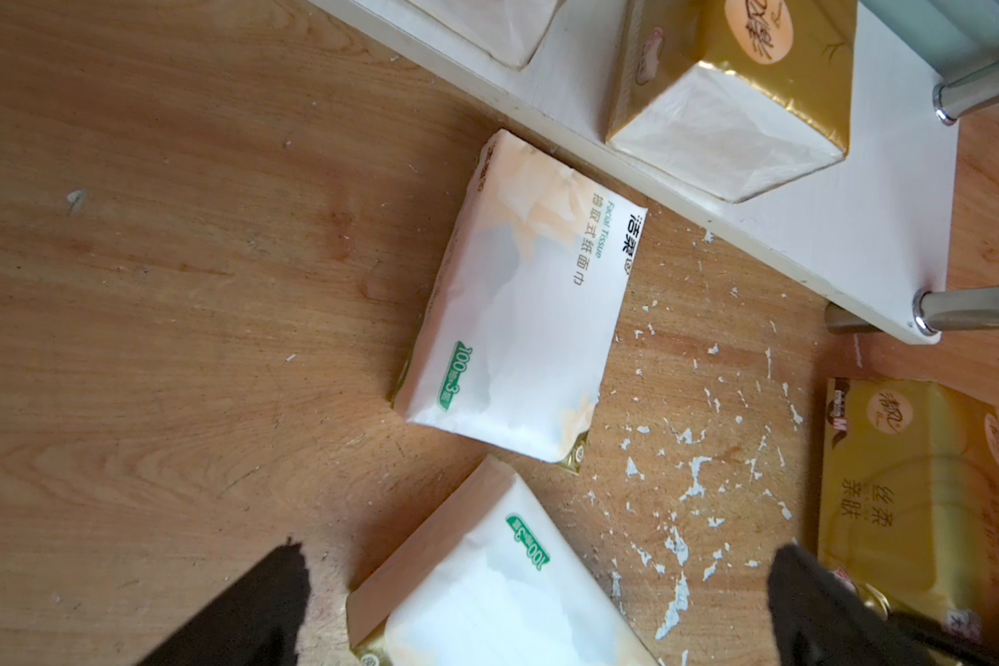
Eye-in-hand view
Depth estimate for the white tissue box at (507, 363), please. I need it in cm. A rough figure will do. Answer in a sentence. From the viewpoint of this photo, the white tissue box at (507, 363) is 21 cm away.
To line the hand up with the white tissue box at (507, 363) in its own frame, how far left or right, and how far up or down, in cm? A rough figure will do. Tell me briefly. It's 1 cm to the left and 3 cm down.
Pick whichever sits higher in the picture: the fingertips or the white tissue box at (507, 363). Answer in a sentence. The white tissue box at (507, 363) is higher in the picture.
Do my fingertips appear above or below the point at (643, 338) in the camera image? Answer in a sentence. The fingertips appear below the point at (643, 338) in the camera image.
